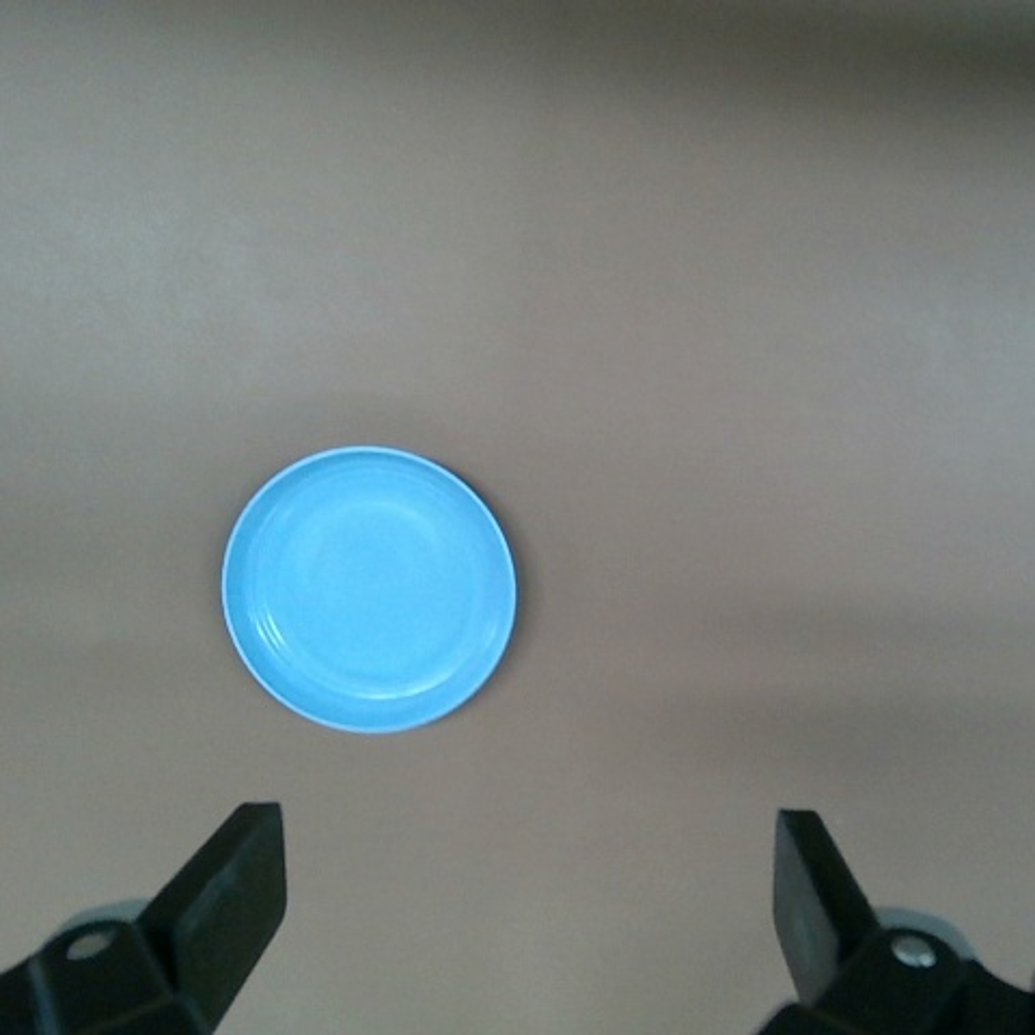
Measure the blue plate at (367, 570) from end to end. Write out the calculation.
True size ≈ 19.8 cm
Edge pixels: (223, 589), (514, 589)
Size in the image = 514 − 223 = 291 px
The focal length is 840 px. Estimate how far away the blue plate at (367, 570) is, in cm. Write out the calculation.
Depth = focal length × true size / size in the image = 840 × 19.8 / 291 = 57.2 cm
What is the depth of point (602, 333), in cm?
57.3
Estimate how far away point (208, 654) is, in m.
0.590
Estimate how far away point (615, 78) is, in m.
0.552
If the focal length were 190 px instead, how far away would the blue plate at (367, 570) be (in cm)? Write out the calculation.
Depth = focal length × true size / size in the image = 190 × 19.8 / 291 = 12.9 cm
